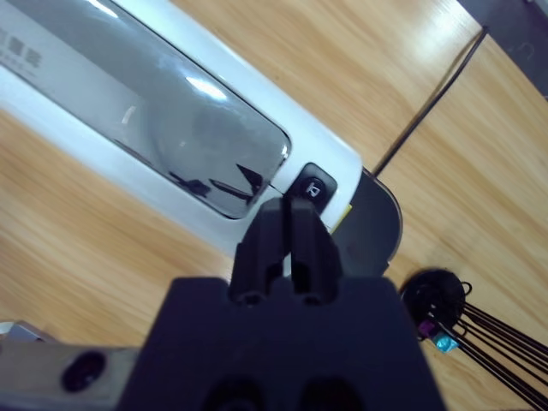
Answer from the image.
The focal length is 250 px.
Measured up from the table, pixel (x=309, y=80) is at 0.0 cm.
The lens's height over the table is 34.2 cm.
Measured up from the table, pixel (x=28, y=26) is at 22.1 cm.
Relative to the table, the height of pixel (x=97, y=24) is 21.9 cm.
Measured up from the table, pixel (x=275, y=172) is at 22.1 cm.
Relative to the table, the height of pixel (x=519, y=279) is 0.0 cm.
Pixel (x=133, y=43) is 21.9 cm above the table.
